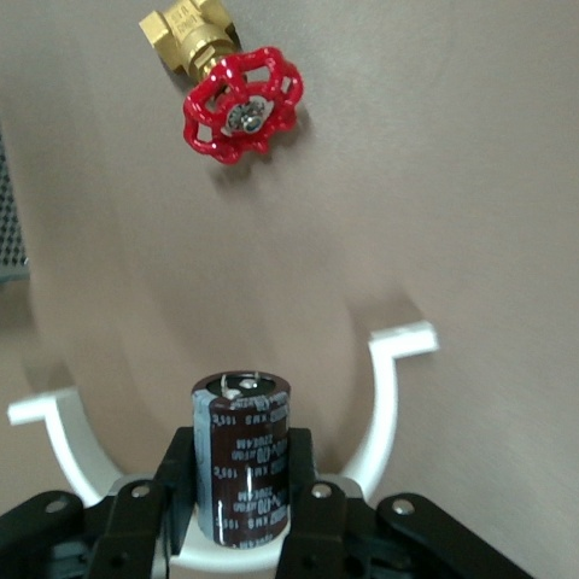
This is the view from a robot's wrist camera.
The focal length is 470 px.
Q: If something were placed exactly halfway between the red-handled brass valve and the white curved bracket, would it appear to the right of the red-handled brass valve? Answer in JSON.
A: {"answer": "yes"}
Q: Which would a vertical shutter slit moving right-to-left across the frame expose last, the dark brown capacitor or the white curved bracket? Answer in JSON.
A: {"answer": "the dark brown capacitor"}
